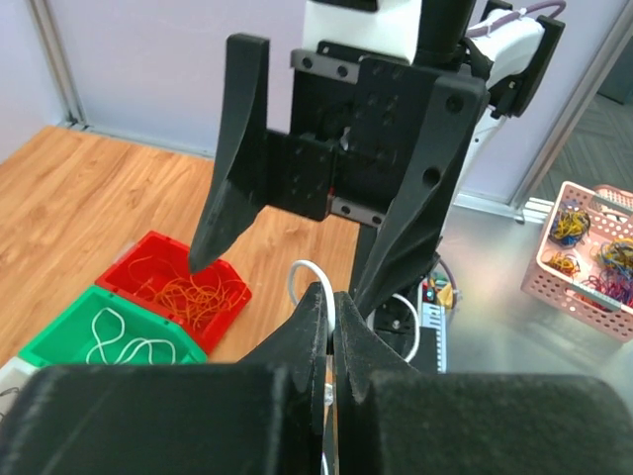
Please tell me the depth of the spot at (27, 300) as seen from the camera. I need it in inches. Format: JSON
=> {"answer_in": 25.4}
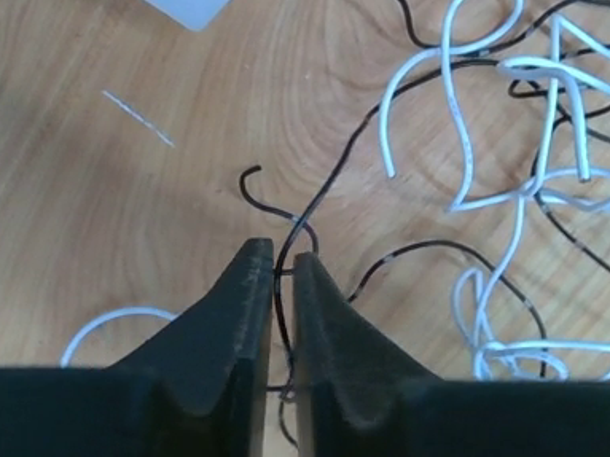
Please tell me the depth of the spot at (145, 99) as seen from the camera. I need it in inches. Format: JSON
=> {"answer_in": 6.8}
